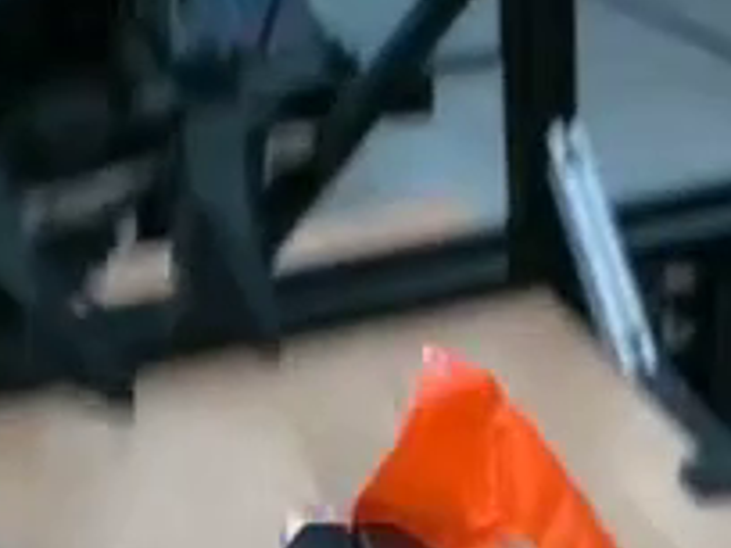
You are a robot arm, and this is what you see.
Q: What's the depth of point [66, 306] in this frame? Write numbers in words.
A: Twenty-nine centimetres.
Q: Would point [116, 295] be farther from the viewpoint than point [94, 1]?
A: Yes.
Q: Is point [381, 374] more remote from the camera than point [26, 524]?
A: Yes.
Q: Depth reading at point [302, 506]? Write numbers in words.
A: Fifty-seven centimetres.
